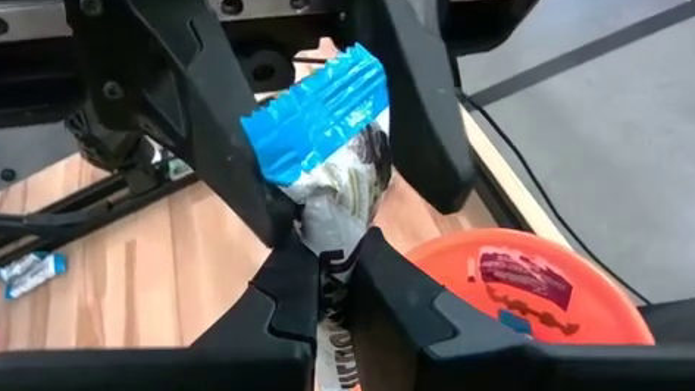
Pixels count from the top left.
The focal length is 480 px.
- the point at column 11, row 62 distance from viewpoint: 0.128 m
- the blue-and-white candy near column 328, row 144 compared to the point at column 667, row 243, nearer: The blue-and-white candy near column 328, row 144
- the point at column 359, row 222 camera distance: 0.092 m
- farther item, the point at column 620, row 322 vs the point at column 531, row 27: The point at column 531, row 27
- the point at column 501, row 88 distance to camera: 1.685 m
